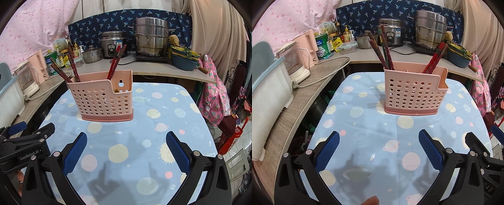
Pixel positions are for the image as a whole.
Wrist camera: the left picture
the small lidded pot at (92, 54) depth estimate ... 70.6 cm.
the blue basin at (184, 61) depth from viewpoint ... 52.7 cm.
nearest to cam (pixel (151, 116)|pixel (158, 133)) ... Pixel (158, 133).
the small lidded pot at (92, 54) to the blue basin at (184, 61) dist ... 71.6 cm.
